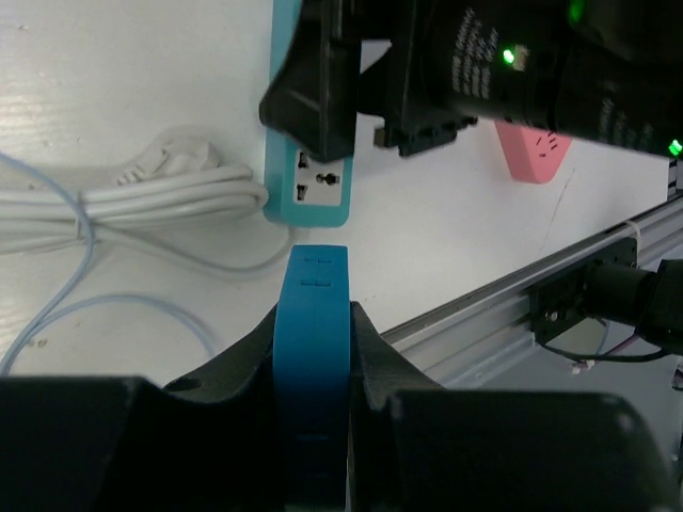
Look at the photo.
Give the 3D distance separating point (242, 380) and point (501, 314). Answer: Around 0.392 metres, point to point.
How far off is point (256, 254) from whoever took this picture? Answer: Estimated at 0.282 metres.
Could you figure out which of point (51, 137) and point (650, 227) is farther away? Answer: The more distant is point (650, 227).
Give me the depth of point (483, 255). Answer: Somewhere near 0.396 metres.
